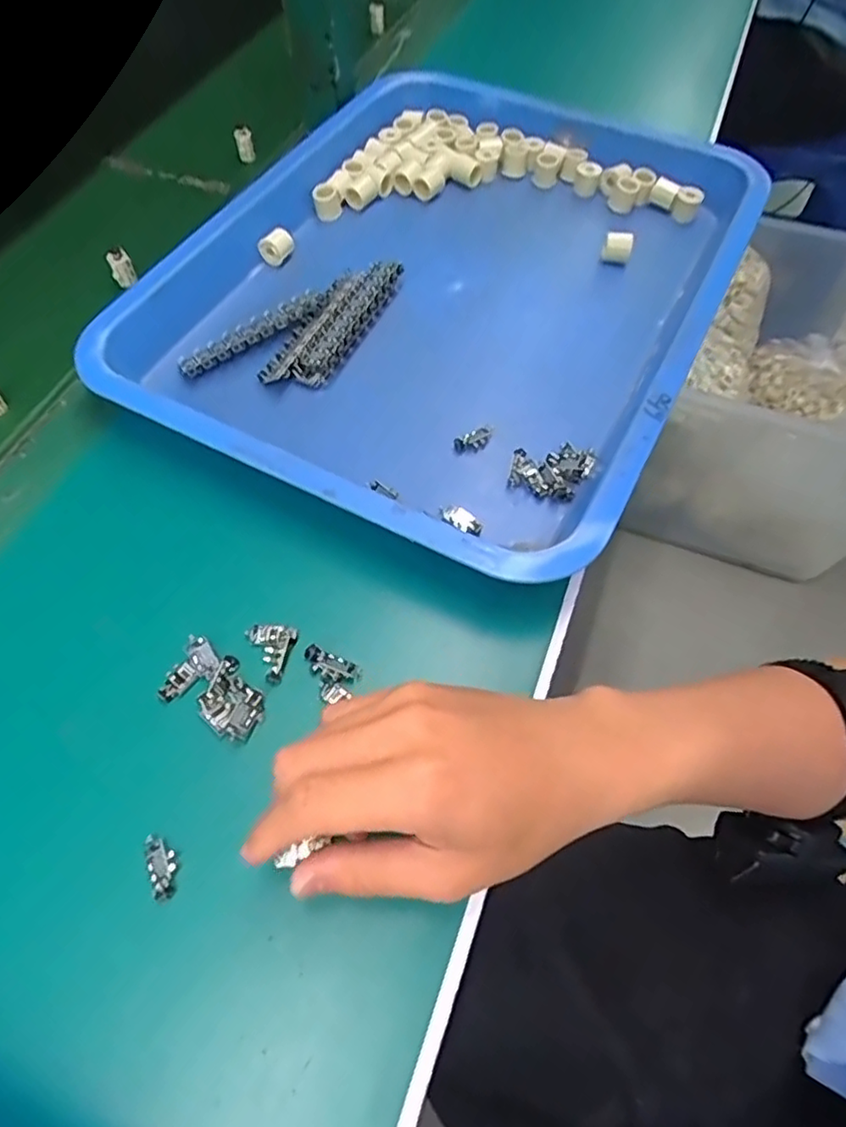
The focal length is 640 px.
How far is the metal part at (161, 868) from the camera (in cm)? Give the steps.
Opposite edges: (155, 835), (166, 900)
Real size ≈ 2.9 cm
Size in pixels = √((166 − 155)² + (900 − 835)²) = 66 px
Distance from the camera = focal length × real size / size in pixels = 640 × 2.9 / 66 = 28.1 cm
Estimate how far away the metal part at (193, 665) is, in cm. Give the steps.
Opposite edges: (206, 638), (166, 703)
Real size ≈ 3.8 cm
Size in pixels = √((206 − 166)² + (703 − 638)²) = 76 px
Distance from the camera = focal length × real size / size in pixels = 640 × 3.8 / 76 = 32.0 cm
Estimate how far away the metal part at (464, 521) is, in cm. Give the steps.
Opposite edges: (441, 510), (481, 532)
Real size ≈ 2.6 cm
Size in pixels = √((481 − 441)² + (532 − 510)²) = 46 px
Distance from the camera = focal length × real size / size in pixels = 640 × 2.6 / 46 = 36.2 cm
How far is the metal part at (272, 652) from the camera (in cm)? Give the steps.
Opposite edges: (272, 624), (272, 683)
Real size ≈ 3.1 cm
Size in pixels = 683 − 624 = 59 px
Distance from the camera = focal length × real size / size in pixels = 640 × 3.1 / 59 = 33.6 cm
